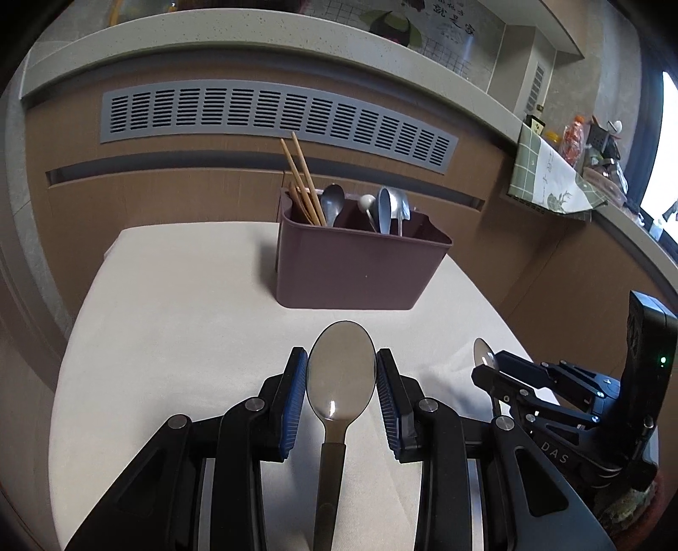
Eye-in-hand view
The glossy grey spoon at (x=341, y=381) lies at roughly 11.3 centimetres from the camera.
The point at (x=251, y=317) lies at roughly 25.8 centimetres from the camera.
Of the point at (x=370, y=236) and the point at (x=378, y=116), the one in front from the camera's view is the point at (x=370, y=236).
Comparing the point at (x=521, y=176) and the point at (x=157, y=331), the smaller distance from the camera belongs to the point at (x=157, y=331).
